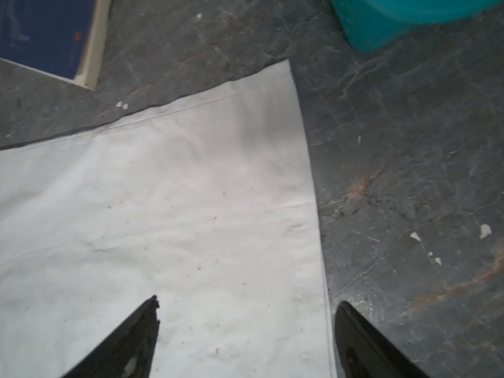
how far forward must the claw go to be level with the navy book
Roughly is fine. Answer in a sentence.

Depth-wise, along the approach, the navy book lies in front of the fingers by 8 inches.

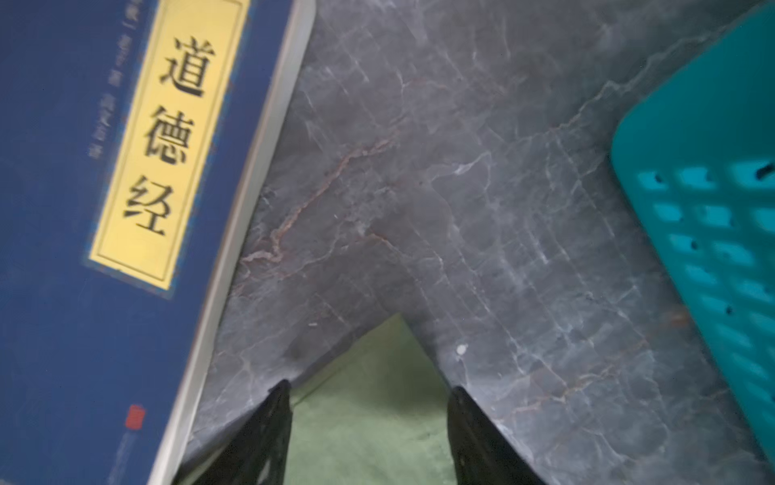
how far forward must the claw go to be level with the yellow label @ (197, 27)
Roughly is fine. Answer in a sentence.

Depth-wise, along the approach, the yellow label lies in front of the fingers by 2 inches.

